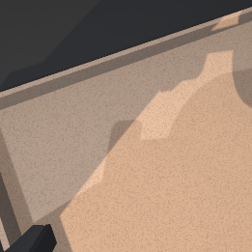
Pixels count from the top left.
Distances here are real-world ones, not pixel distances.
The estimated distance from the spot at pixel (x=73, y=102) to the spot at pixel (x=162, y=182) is nine centimetres.
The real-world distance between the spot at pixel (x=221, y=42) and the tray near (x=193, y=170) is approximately twelve centimetres.
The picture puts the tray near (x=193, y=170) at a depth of eighteen centimetres.
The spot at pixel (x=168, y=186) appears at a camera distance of eighteen centimetres.
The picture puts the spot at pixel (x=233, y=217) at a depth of seventeen centimetres.
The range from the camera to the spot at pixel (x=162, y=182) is eighteen centimetres.
